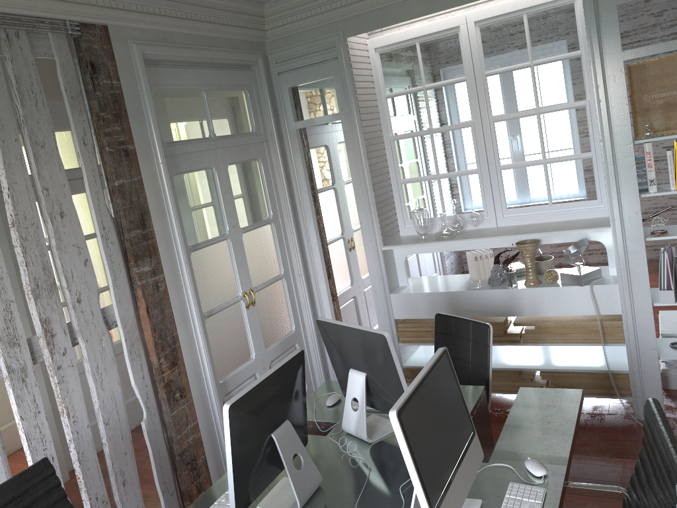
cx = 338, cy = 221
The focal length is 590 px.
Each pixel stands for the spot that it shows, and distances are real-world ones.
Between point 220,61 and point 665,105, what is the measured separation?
2.68 metres

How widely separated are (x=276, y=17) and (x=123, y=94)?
1420 millimetres

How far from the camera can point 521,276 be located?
401 centimetres

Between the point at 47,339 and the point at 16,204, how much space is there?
612 millimetres

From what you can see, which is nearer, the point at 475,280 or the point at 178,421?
the point at 178,421

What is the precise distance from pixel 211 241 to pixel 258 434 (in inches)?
70.0

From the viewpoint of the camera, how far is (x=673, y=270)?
137 inches

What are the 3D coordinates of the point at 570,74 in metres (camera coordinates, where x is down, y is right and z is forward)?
(-0.93, 1.46, 3.70)

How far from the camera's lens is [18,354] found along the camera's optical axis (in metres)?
2.47

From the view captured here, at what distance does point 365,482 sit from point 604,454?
1.83 m

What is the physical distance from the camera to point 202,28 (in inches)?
140

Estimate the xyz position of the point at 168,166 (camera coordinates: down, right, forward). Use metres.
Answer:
(-0.31, -0.97, 3.35)

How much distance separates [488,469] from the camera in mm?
2106

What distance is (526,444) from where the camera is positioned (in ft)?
7.28

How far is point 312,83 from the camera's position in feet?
13.7

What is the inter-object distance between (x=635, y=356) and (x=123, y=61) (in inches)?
132

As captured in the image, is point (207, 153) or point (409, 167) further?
point (409, 167)

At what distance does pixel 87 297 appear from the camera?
2795 mm

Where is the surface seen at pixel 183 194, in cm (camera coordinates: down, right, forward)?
(-16, -91, 345)

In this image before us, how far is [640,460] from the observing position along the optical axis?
73.5 inches

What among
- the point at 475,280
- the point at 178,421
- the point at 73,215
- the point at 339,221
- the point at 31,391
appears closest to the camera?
the point at 31,391

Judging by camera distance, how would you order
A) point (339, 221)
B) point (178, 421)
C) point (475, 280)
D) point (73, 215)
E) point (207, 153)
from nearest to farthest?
point (73, 215) < point (178, 421) < point (207, 153) < point (475, 280) < point (339, 221)
